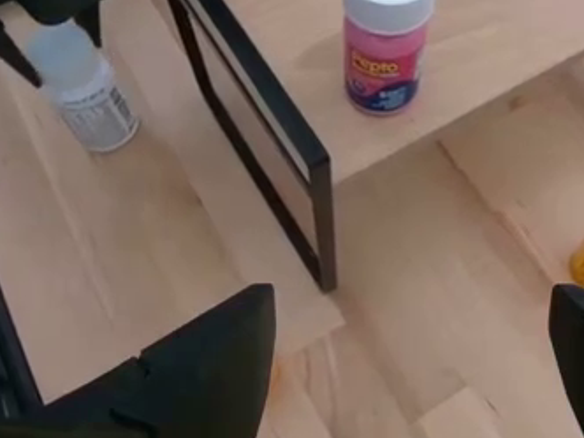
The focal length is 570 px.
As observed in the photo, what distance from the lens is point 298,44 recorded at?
12.20 inches

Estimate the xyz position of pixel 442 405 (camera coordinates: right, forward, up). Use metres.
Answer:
(0.098, 0.364, -0.121)

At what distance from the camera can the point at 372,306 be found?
39.6cm

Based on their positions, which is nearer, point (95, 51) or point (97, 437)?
point (97, 437)

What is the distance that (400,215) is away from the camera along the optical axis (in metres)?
0.423

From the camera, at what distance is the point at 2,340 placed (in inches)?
16.27

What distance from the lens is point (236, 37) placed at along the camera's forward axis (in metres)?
0.272

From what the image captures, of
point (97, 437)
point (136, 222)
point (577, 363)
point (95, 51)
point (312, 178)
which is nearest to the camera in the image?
point (97, 437)

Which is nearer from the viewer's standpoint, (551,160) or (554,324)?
(554,324)

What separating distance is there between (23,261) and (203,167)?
0.143 m

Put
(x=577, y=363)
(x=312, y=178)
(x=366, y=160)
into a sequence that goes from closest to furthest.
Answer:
(x=577, y=363), (x=312, y=178), (x=366, y=160)

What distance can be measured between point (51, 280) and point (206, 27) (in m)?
0.231

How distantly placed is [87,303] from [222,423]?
366 mm

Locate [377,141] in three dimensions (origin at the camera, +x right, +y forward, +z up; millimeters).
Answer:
(43, 280, 38)

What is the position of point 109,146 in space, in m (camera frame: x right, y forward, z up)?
(-0.140, 0.465, 0.057)

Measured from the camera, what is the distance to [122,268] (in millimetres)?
428

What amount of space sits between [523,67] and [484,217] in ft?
0.488

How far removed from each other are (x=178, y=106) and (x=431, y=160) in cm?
21.2

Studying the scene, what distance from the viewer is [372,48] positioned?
0.242 metres

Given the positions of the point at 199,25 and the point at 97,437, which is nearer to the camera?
the point at 97,437

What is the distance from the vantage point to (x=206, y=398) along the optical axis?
0.244 ft

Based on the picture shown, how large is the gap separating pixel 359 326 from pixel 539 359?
124 millimetres

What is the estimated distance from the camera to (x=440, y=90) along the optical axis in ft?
0.951
